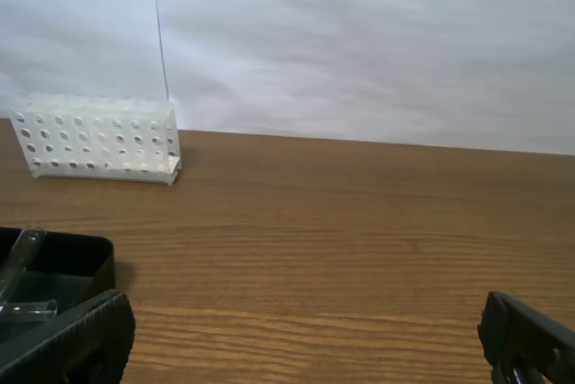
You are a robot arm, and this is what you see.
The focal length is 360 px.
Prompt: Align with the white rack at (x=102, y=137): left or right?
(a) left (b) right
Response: a

